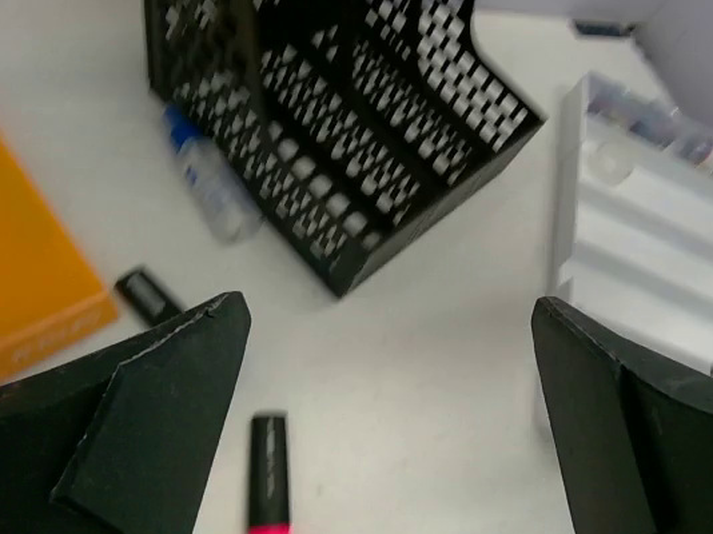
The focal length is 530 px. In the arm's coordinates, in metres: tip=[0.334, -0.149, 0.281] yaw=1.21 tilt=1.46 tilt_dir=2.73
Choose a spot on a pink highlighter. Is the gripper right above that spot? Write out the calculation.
Pink highlighter: at (266, 497)
Going straight down, the gripper lands at: (263, 460)
Error right in the image ~ 0.005 m
Error up in the image ~ -0.023 m
Image right, in the arm's axes = (cos(yaw), sin(yaw)) = (cos(1.21), sin(1.21)) = (0.353, 0.936)
Image up, in the arm's axes = (-sin(yaw), cos(yaw)) = (-0.936, 0.353)
Move = error right * image right + error up * image up = 0.005 * (0.353, 0.936) + (-0.023) * (-0.936, 0.353) = (0.023, -0.003) m
New position = tip + move = (0.334, -0.149) + (0.023, -0.003) = (0.357, -0.152) m
Length of the move = sqrt(0.023**2 + (-0.003)**2) = 0.023 m
Lined up (within 0.02 m)? 0.023 >= 0.02, so no
